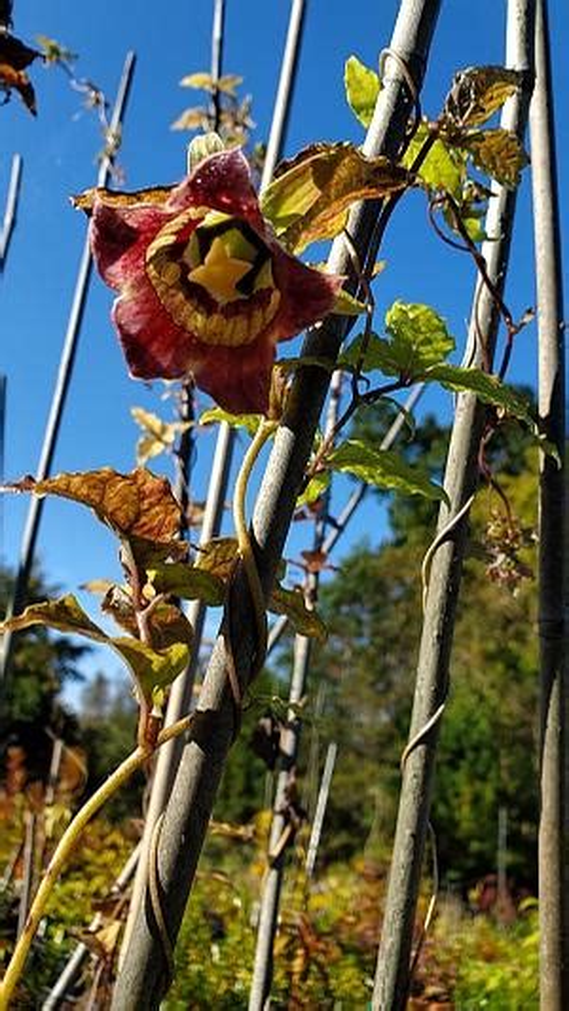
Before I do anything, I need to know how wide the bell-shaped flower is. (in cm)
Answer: 3.3
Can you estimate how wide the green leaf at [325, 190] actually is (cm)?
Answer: 1.2
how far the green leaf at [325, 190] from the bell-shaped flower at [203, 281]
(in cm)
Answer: 2.2
